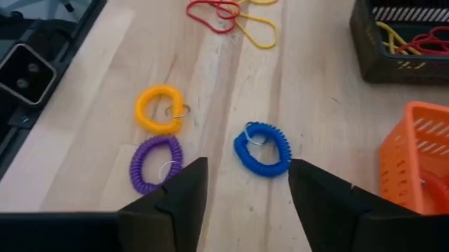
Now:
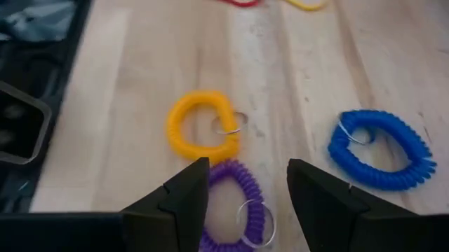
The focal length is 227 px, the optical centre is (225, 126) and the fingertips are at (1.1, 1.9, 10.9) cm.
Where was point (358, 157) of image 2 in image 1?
[249, 152]
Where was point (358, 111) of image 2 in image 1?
[260, 123]
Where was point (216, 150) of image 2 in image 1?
[163, 127]
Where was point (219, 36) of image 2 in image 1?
[193, 50]
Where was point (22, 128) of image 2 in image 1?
[35, 80]
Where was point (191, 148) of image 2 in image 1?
[148, 122]
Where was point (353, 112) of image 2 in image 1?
[256, 123]
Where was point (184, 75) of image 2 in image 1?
[159, 72]
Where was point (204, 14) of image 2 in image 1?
[188, 31]
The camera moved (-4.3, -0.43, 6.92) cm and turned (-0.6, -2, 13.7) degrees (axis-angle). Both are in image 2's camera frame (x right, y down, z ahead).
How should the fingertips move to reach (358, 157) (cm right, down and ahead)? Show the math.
In image 1: (249, 152)
Lens distortion: small
With the camera's turn undone = (249, 152) rotated by (0.6, 2, -13.7) degrees = (262, 142)
Shift in x = 262 − 358 = -96 px
Pixels from centre = 262 − 225 = 37 px
Depth = (focal length × move right − pixels from centre × move ahead) ÷ shift = (227 × (-4.3) − 37 × 6.92) ÷ (-96) = (-976.1 − 256.04) ÷ (-96) = -1232.14 ÷ (-96) = 12.8 cm
Right of the camera = (x − centre x) × depth ÷ focal length = (358 − 225) × 12.8 ÷ 227 = 7.5 cm
Down from the camera = (y − centre y) × depth ÷ focal length = (157 − 126) × 12.8 ÷ 227 = 1.7 cm
From the fingertips = (right, down, depth) − fingertips = (7.5, 1.7, 12.8) − (1.1, 1.9, 10.9) = (6.4, -0.2, 1.9) cm
Between the fingers? no
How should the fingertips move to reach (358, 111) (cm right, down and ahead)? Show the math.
In image 1: (260, 123)
Lens distortion: small
With the camera's turn undone = (260, 123) rotated by (0.6, 2, -13.7) degrees = (266, 111)
Shift in x = 266 − 358 = -92 px
Pixels from centre = 266 − 225 = 41 px
Depth = (focal length × move right − pixels from centre × move ahead) ÷ shift = (227 × (-4.3) − 41 × 6.92) ÷ (-92) = (-976.1 − 283.72) ÷ (-92) = -1259.82 ÷ (-92) = 13.7 cm
Right of the camera = (x − centre x) × depth ÷ focal length = (358 − 225) × 13.7 ÷ 227 = 8.0 cm
Down from the camera = (y − centre y) × depth ÷ focal length = (111 − 126) × 13.7 ÷ 227 = -0.9 cm
From the fingertips = (right, down, depth) − fingertips = (8.0, -0.9, 13.7) − (1.1, 1.9, 10.9) = (6.9, -2.8, 2.8) cm
Between the fingers? no
